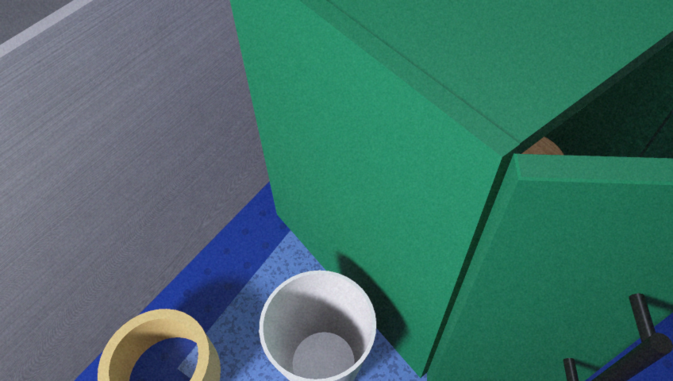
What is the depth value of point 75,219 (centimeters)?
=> Along the camera's viewing axis, point 75,219 is 77.5 centimetres out.
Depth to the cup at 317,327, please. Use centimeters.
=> Measured from the camera, the cup at 317,327 is 49.3 centimetres away.
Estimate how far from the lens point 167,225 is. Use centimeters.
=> Point 167,225 sits 96.9 centimetres from the camera.
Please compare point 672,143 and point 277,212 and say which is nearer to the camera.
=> The nearer to the camera, of point 672,143 and point 277,212, is point 672,143.
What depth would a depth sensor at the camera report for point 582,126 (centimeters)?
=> Looking through the camera, point 582,126 is about 48.6 centimetres away.
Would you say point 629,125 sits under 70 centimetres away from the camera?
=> yes
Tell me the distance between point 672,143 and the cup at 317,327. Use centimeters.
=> The actual distance between point 672,143 and the cup at 317,327 is close to 34.9 centimetres.
